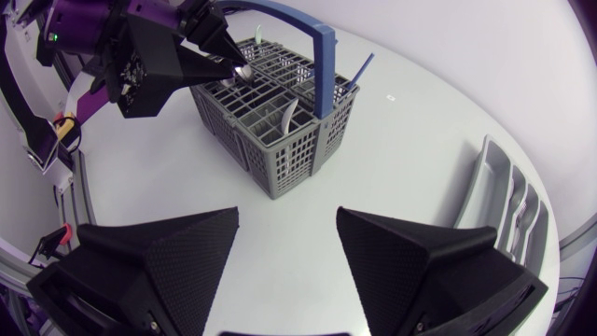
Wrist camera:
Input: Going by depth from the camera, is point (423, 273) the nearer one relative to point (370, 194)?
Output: Yes.
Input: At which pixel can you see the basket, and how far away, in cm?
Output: (279, 140), 19.9 centimetres
